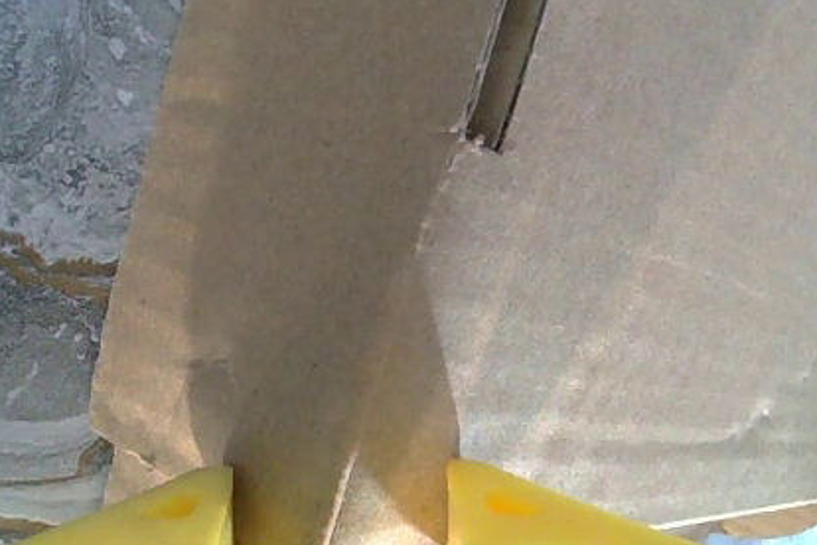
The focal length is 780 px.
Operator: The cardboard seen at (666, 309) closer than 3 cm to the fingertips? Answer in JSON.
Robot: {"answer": false}
